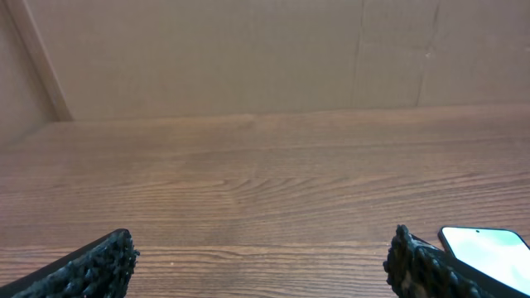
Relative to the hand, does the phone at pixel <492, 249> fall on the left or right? right
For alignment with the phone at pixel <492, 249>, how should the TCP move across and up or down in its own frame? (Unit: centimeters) 22.7 cm right, 13.4 cm down
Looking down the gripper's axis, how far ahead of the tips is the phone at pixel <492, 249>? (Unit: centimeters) around 12.5 cm
